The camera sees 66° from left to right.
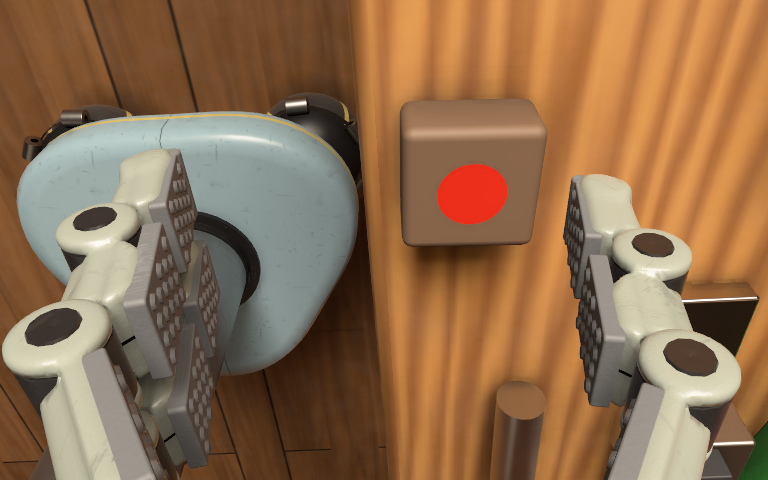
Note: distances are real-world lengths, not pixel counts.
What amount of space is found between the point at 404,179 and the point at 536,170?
4.4cm

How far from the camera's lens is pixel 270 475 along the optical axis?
5.535 ft

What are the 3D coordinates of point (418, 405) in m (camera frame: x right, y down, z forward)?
(0.018, 0.087, 0.312)

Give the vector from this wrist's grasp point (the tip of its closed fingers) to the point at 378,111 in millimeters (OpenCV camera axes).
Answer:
(-2, -44, 72)

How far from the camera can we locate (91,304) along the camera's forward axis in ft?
0.302

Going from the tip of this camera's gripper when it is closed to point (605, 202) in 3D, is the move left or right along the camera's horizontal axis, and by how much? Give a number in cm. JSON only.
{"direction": "right", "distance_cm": 4.9}

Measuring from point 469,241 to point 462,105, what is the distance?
0.048m

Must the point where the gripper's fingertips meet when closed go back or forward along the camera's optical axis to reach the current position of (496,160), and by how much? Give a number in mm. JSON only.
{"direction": "forward", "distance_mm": 51}

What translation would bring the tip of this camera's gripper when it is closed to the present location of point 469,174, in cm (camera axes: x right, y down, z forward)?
(2.9, -1.9, 5.3)

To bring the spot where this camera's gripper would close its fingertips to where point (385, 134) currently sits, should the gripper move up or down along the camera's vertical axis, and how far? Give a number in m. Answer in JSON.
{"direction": "up", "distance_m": 0.036}

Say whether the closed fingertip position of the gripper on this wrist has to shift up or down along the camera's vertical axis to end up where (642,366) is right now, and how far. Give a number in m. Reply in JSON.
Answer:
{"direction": "down", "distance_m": 0.023}

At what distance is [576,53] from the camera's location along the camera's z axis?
8.04 inches

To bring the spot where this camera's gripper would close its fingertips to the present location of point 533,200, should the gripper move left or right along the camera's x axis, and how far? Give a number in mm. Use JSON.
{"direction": "right", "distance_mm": 52}

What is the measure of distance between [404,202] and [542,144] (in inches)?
1.97

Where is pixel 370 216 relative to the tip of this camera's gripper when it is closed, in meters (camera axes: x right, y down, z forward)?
(-0.006, -0.007, 0.105)

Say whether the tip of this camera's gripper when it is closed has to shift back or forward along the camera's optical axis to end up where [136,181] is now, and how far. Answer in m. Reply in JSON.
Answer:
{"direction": "back", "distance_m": 0.021}

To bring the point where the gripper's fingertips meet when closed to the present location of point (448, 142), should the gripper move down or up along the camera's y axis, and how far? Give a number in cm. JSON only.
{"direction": "up", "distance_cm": 2.8}

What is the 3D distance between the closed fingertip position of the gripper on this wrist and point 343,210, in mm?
721

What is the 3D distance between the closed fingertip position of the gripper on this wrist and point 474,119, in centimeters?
6.9

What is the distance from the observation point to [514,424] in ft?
0.937
